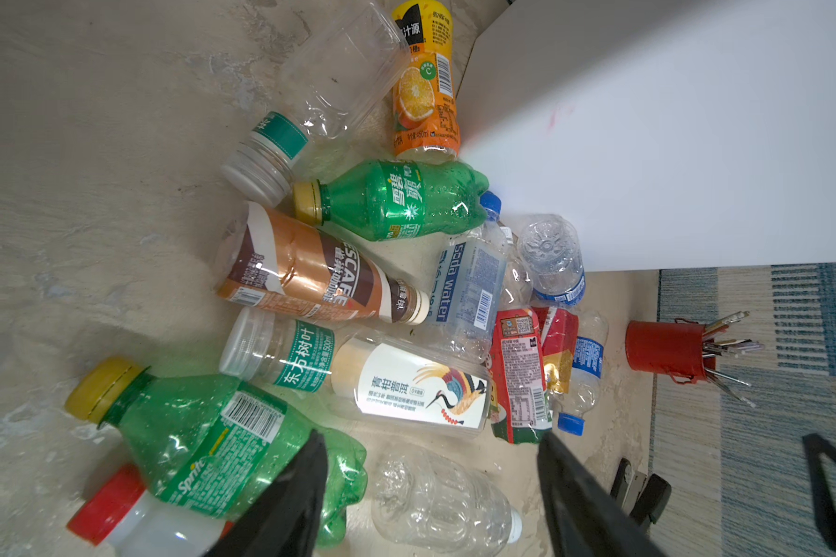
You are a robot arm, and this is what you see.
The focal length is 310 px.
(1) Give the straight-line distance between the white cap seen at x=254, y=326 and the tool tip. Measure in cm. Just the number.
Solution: 14.1
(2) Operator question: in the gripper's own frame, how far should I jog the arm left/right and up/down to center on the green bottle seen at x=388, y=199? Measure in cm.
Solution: left by 2.9 and up by 2.6
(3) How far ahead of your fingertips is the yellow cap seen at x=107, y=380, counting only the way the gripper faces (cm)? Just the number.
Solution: 5.8
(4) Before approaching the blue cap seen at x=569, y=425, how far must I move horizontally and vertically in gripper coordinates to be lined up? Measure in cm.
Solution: right by 17.9 and down by 26.0
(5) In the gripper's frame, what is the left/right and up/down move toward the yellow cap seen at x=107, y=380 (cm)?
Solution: left by 16.1 and down by 3.1
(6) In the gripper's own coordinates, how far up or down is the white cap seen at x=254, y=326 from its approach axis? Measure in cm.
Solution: down by 2.5
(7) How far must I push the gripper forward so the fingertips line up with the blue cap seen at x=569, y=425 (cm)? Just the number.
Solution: 21.1
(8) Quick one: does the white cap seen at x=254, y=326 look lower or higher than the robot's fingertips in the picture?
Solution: higher
